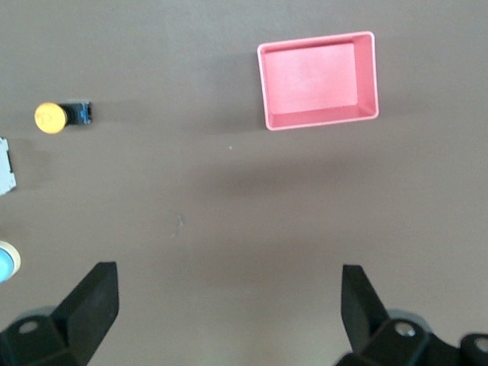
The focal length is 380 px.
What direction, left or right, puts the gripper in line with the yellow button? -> Left.
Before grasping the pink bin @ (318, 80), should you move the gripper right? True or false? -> True.
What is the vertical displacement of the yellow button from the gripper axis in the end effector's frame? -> Up by 44 millimeters.
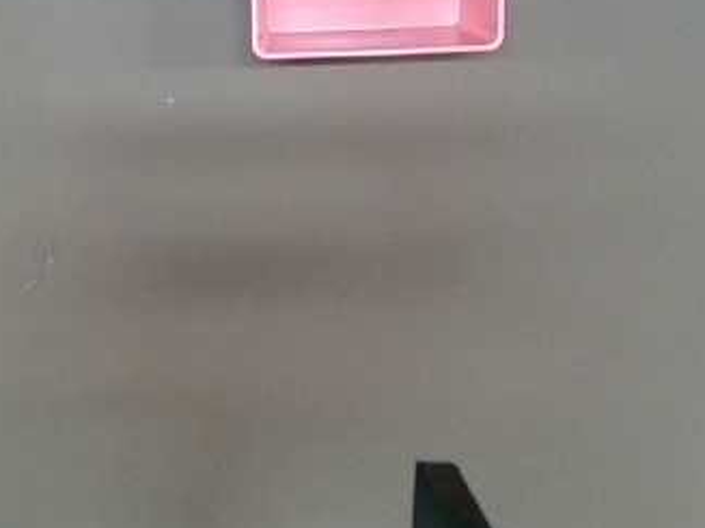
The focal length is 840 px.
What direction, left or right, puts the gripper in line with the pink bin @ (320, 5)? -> Right.
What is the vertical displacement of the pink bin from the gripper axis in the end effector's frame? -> Up by 128 millimeters.
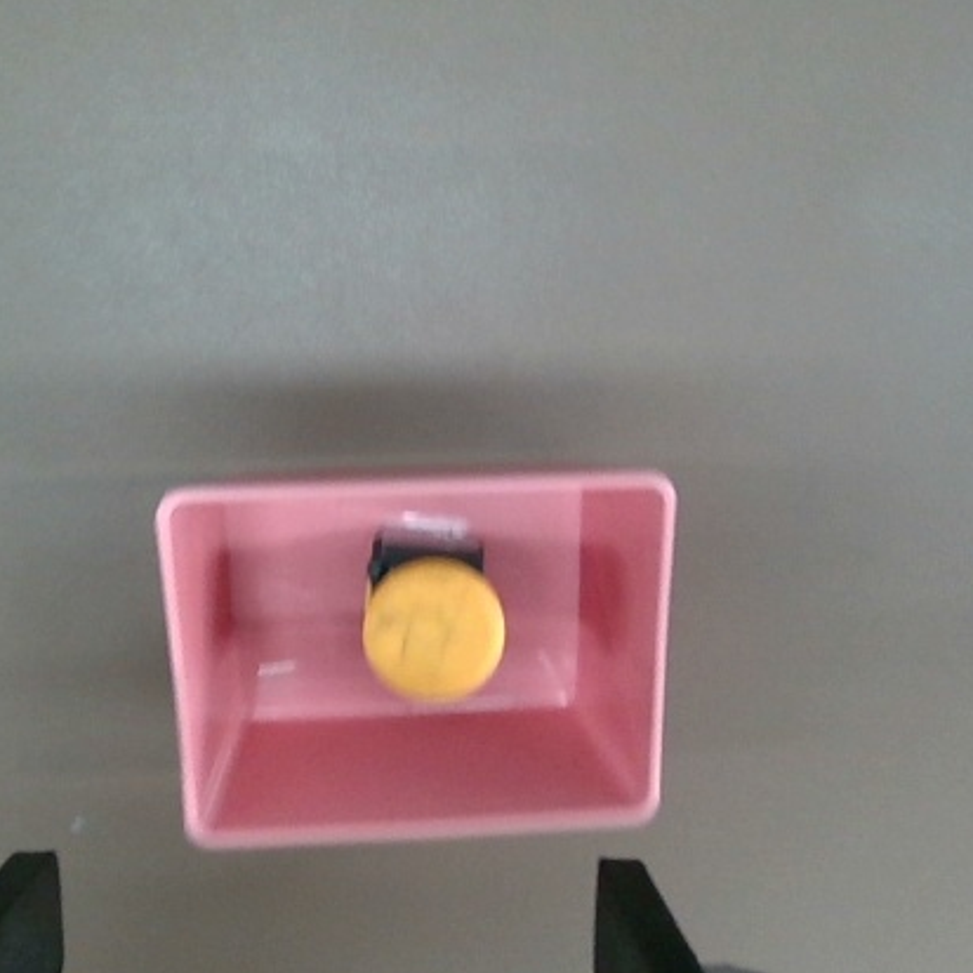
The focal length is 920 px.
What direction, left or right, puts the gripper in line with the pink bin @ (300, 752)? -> Left.
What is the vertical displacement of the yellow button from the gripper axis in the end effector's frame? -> Up by 30 millimeters.
